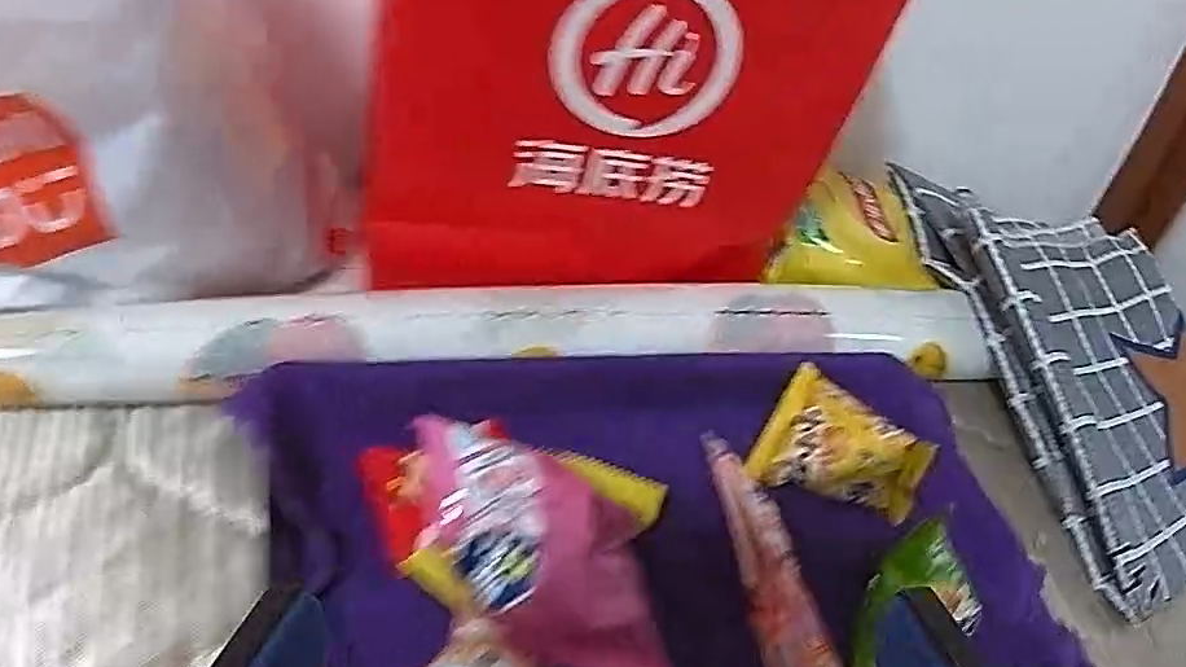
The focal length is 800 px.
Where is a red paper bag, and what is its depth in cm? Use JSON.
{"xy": [640, 4], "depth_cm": 31.1}
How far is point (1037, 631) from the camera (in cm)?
32.2
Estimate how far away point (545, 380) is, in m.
0.36
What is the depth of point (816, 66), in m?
0.35
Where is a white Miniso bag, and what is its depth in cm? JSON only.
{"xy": [14, 64], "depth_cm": 20.3}
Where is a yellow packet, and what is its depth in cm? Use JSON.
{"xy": [826, 443], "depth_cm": 36.2}
